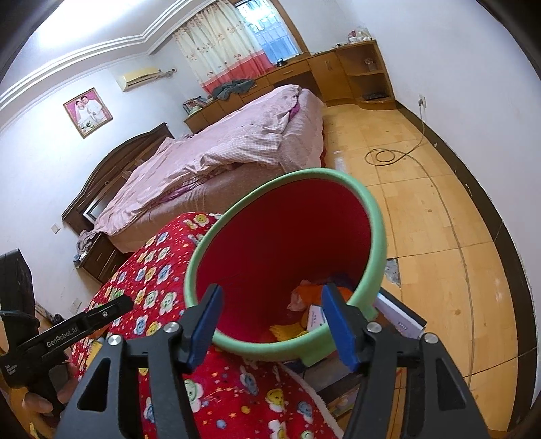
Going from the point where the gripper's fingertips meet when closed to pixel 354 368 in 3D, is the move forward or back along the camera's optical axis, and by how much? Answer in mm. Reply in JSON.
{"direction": "back", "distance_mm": 69}

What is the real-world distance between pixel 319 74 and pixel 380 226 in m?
2.88

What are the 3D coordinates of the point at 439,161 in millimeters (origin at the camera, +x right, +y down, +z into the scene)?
(1035, -451, 910)

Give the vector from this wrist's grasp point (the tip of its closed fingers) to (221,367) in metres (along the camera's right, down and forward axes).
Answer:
(-0.051, 0.095, 0.042)

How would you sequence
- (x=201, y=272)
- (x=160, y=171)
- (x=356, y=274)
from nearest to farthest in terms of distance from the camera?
1. (x=201, y=272)
2. (x=356, y=274)
3. (x=160, y=171)

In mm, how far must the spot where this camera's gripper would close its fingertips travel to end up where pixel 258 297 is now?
251

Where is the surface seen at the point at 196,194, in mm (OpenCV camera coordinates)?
(-349, -192, 920)

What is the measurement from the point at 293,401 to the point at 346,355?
0.21 metres

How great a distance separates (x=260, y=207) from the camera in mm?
325

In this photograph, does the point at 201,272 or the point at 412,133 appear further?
the point at 412,133

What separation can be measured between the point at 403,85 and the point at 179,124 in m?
3.34

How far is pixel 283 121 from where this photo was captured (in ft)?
2.96

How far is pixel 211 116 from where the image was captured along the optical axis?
2948 mm

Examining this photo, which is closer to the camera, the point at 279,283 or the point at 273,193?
the point at 273,193

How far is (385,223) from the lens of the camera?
86.0 cm

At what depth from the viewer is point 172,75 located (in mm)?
2691

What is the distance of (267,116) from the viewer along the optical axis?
0.99 meters

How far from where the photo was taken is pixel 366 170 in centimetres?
117.8

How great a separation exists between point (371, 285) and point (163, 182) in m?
1.25

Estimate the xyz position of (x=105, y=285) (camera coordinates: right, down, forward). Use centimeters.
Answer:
(-49.0, 14.9, 45.6)

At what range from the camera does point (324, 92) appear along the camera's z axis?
226.0 centimetres

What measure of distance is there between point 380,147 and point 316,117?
59.7 cm

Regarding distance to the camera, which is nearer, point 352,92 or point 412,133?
point 412,133

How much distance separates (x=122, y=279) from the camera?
417mm

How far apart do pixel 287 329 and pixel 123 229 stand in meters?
1.57

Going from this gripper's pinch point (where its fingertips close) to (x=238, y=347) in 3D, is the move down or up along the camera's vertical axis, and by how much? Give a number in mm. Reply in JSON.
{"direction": "down", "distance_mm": 63}

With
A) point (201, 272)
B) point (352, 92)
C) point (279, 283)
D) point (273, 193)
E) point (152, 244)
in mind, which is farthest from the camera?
point (352, 92)
